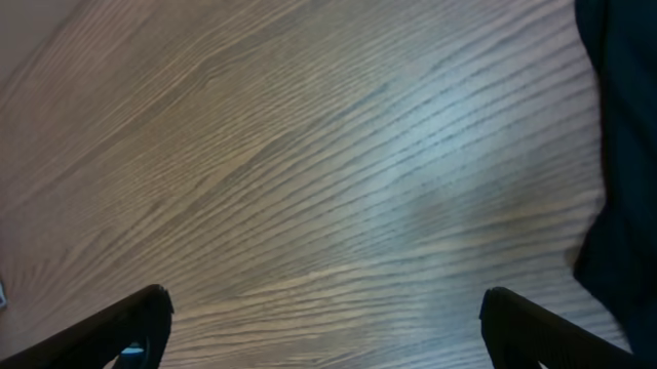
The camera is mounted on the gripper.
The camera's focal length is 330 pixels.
the point at (x=332, y=295) camera depth: 0.28 metres
camera-nearest of the point at (x=577, y=128) and the point at (x=147, y=126): the point at (x=577, y=128)
the point at (x=511, y=50) camera range: 0.22 metres
depth at the point at (x=568, y=203): 0.21 metres
depth reading for the point at (x=231, y=25): 0.30 metres
